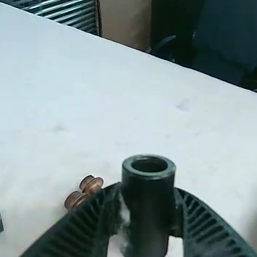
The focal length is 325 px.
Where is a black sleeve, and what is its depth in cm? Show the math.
Position in the image: (148, 184)
Endpoints: (120, 207), (174, 211)
Apparent span = √((174 - 120)² + (211 - 207)²) = 54 px
Physical span ≈ 2.1 cm
Depth = focal length · physical span / apparent span = 325 · 2.1 / 54 = 12.6 cm
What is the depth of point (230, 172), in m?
0.315
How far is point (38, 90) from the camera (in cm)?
37.3
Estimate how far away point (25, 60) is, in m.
0.422
